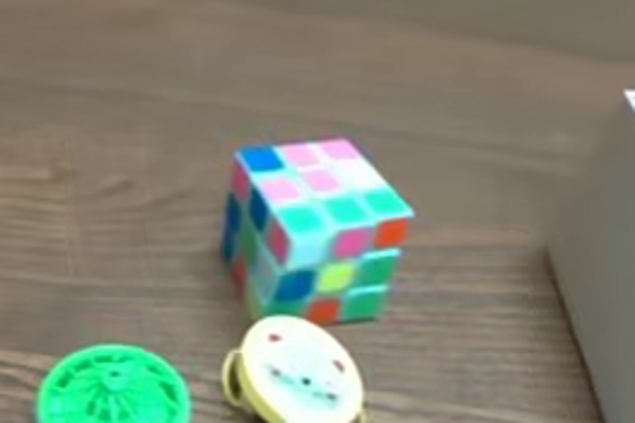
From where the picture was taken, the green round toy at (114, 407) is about 26.4 centimeters away.
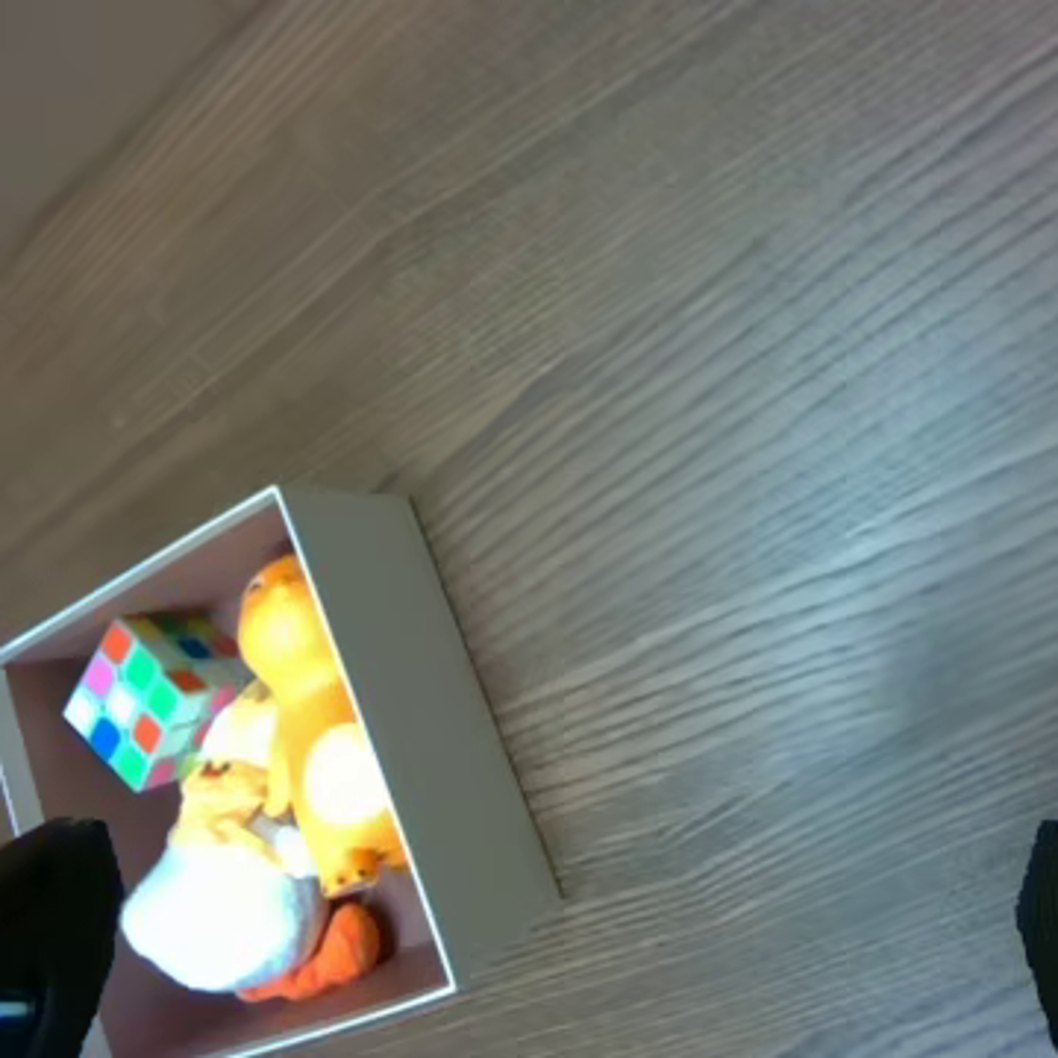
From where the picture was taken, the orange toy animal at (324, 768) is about 37.0 centimeters away.
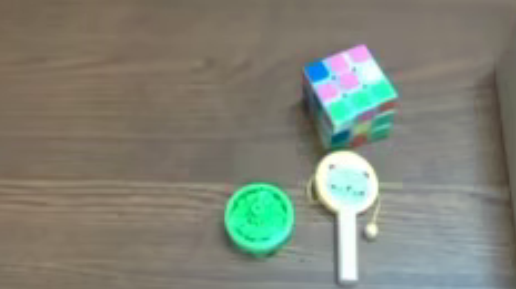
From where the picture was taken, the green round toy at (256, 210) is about 54.5 centimeters away.
